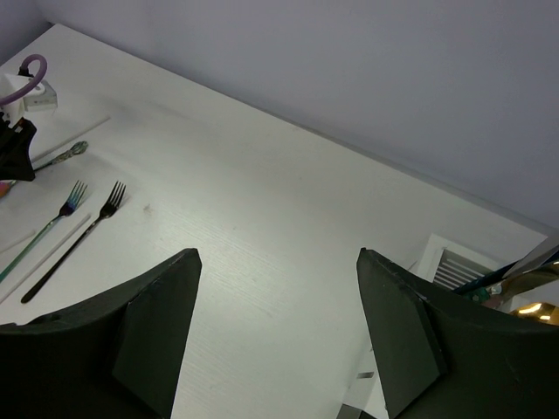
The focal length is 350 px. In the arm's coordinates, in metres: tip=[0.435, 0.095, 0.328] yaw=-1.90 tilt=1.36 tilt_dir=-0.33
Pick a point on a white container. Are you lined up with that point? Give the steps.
White container: at (429, 263)
Where the gripper would land if lowered vertically: (280, 349)
Gap right in the picture ≈ 0.152 m
Gap up in the picture ≈ 0.066 m
Picture right, in the arm's axes = (cos(yaw), sin(yaw)) = (cos(-1.90), sin(-1.90)) = (-0.323, -0.946)
Picture up, in the arm's axes = (-sin(yaw), cos(yaw)) = (0.946, -0.323)
Move = gap right * picture right + gap up * picture up = 0.152 * (-0.323, -0.946) + 0.066 * (0.946, -0.323) = (0.013, -0.165) m
Target = tip + move = (0.435, 0.095) + (0.013, -0.165) = (0.448, -0.070) m
Distance to move = sqrt(0.013^2 + (-0.165)^2) = 0.166 m
Lined up (within 0.02 m)? 0.166 >= 0.02, so no
